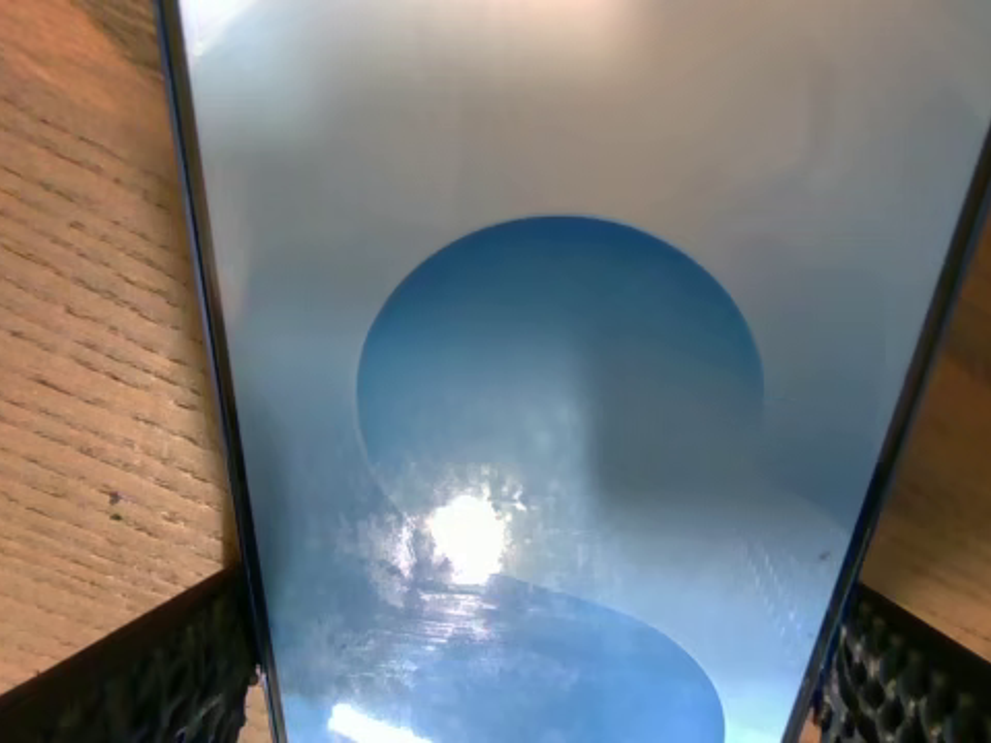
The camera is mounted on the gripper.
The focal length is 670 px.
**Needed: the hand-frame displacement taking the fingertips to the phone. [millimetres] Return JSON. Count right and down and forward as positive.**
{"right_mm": 6, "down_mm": -56, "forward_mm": -4}

